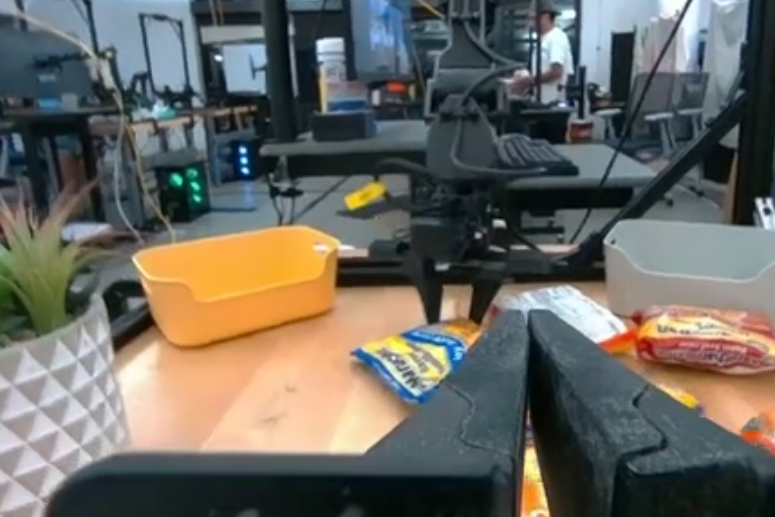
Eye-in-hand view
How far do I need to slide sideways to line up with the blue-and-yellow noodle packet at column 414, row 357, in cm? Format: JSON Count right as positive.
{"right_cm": -6.2}
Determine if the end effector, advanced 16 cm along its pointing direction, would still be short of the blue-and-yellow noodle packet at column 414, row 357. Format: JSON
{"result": true}
